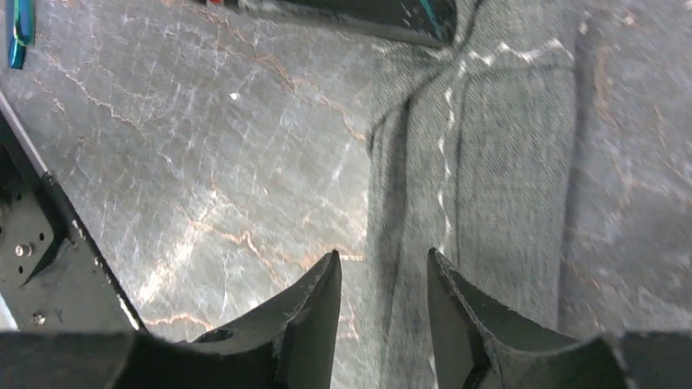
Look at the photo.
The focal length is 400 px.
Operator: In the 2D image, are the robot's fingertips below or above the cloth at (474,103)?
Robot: The robot's fingertips appear below the cloth at (474,103) in the 2D image.
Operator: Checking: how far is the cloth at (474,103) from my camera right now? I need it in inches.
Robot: The camera is 6.3 inches from the cloth at (474,103).
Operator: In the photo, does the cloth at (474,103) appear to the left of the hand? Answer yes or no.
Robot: no
